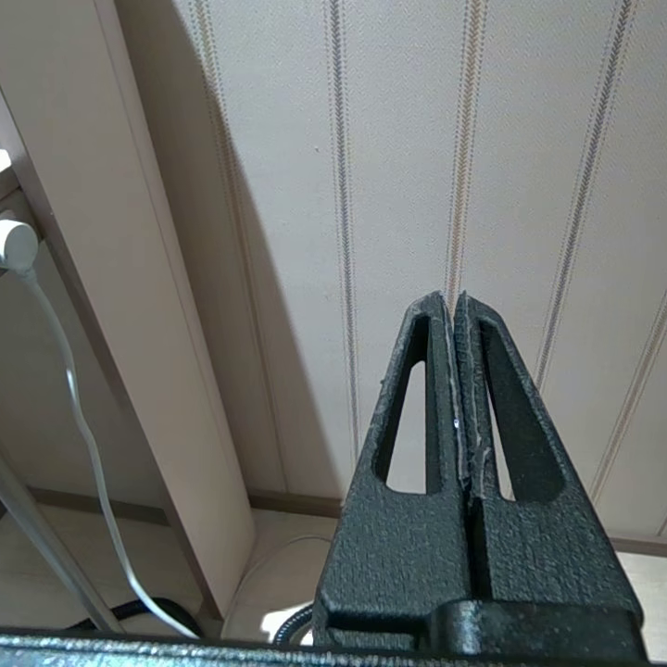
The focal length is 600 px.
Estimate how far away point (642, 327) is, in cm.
63.6
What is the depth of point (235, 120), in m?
0.570
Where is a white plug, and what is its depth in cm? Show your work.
Location: (12, 242)
Opposite edges: (4, 268), (17, 220)
Apparent size = √((17 − 4)² + (268 − 220)²) = 50 px
Actual size ≈ 3.4 cm
Distance from the camera = focal length × actual size / apparent size = 600 × 3.4 / 50 = 40.8 cm
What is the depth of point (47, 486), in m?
1.039
